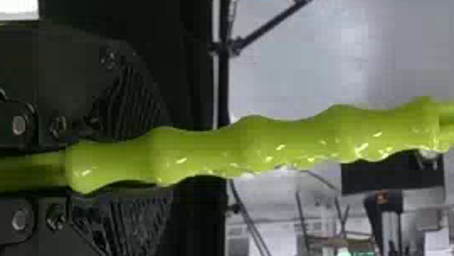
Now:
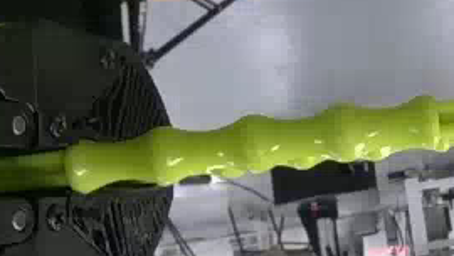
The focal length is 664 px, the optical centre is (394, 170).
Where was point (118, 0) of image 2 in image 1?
out of view
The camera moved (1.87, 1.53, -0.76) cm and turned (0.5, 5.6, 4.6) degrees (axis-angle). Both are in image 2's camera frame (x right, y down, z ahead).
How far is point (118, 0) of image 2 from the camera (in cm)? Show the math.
In image 1: out of view, so can't triangulate
Depth by eye ≈ 133.2 cm
